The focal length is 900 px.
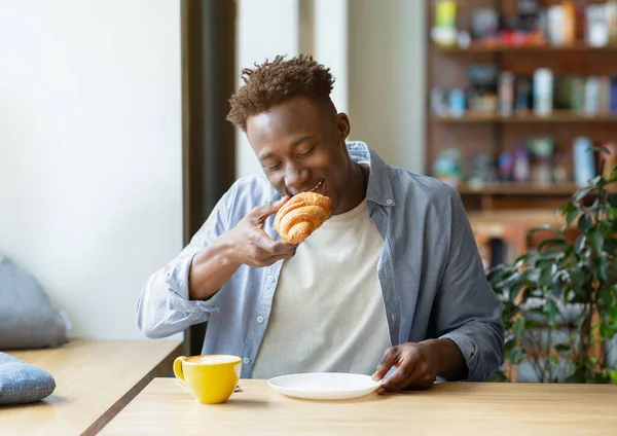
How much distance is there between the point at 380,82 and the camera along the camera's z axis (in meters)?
6.60

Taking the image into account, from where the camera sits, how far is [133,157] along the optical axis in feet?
7.51

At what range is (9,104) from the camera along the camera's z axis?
2297 mm

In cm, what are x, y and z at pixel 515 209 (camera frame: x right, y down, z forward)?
(147, -6, 643)

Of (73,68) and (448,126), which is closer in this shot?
(73,68)

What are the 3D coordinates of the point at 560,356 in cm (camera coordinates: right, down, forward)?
(76, 42, 272)

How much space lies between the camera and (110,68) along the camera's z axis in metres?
2.28

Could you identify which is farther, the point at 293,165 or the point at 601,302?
the point at 601,302

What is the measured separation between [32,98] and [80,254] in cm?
42

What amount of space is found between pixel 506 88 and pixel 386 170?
466cm

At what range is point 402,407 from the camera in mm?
1375

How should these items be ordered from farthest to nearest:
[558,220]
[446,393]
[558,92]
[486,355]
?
1. [558,92]
2. [558,220]
3. [486,355]
4. [446,393]

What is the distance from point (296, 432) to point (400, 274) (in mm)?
697

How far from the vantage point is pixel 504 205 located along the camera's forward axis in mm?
6414

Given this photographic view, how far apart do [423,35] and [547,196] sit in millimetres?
1476

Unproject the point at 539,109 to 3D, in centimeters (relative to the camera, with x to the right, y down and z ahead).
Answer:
(162, -76, 634)

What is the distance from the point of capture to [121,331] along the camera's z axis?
235 cm

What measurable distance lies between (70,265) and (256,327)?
69cm

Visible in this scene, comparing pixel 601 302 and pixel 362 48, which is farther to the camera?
pixel 362 48

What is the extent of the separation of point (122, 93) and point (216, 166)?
1.56 feet

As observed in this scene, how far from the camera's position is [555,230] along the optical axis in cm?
252

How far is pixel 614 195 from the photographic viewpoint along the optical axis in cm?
245

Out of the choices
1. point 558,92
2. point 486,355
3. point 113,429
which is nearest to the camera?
point 113,429
